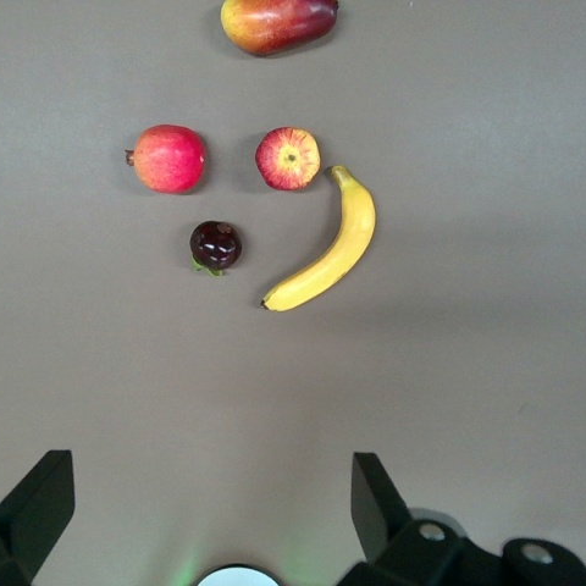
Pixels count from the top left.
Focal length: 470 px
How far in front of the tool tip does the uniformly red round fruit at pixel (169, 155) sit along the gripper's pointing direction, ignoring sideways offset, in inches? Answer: Roughly 14.1in
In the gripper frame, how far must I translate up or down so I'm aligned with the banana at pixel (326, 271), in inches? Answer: 2.3in up
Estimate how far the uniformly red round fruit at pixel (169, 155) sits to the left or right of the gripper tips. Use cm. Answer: 6.8cm left
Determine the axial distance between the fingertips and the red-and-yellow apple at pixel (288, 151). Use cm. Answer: Roughly 35.9cm
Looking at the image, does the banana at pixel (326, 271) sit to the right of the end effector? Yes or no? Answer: Yes
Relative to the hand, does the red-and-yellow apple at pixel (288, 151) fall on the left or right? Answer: Right
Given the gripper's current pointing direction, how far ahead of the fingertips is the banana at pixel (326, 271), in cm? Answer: Roughly 40.4cm
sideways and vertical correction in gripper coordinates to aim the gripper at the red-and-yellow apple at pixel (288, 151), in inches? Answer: 2.3in right and 7.4in up
